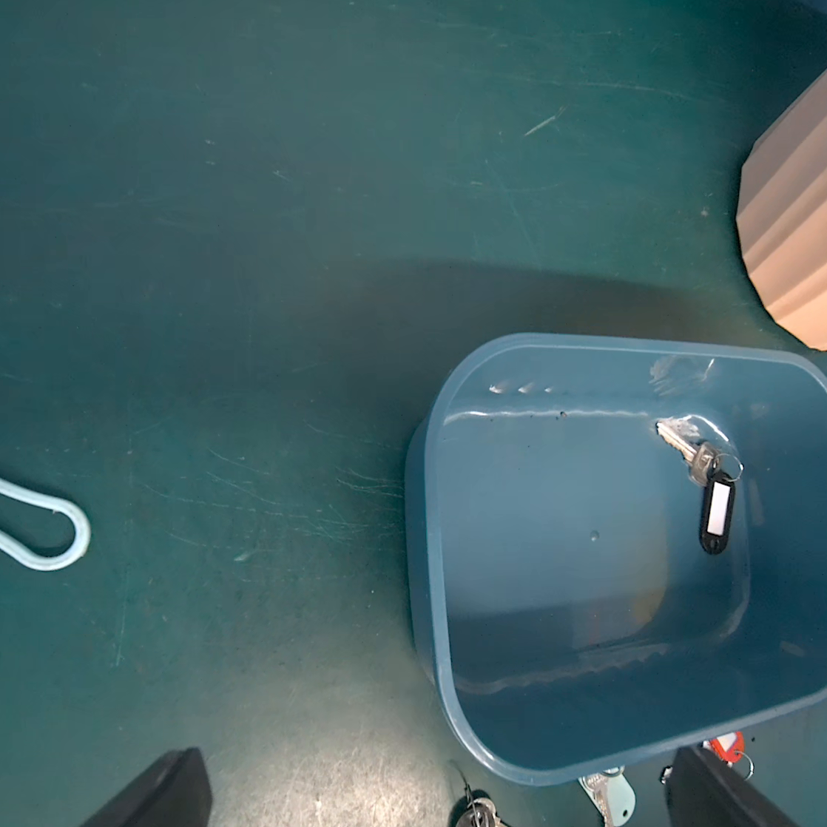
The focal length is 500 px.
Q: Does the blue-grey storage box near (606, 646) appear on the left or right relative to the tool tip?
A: right
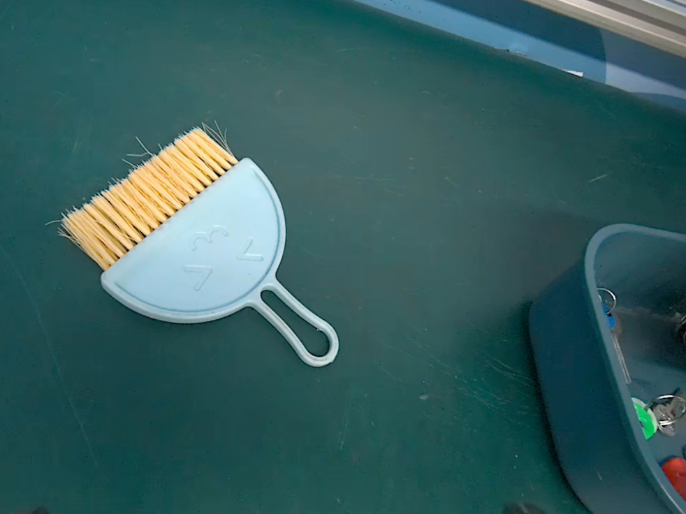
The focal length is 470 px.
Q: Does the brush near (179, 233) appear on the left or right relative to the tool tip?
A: left
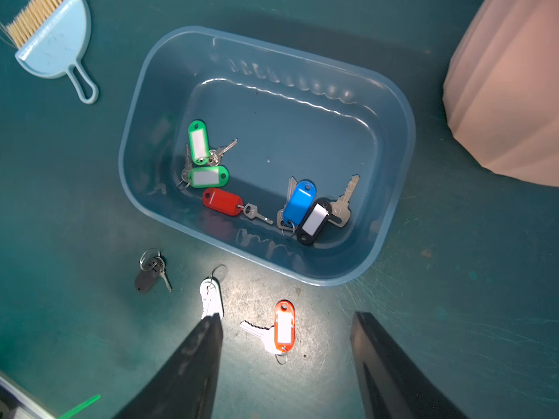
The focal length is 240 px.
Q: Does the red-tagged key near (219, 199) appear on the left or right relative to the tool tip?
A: left
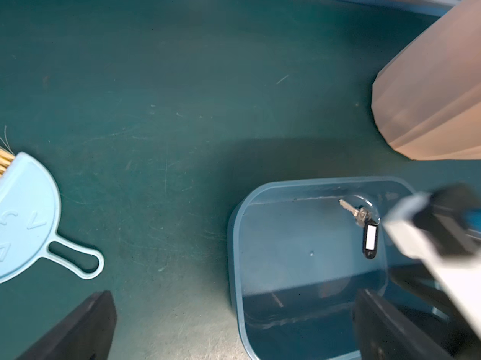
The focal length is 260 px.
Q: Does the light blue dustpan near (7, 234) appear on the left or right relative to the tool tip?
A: left
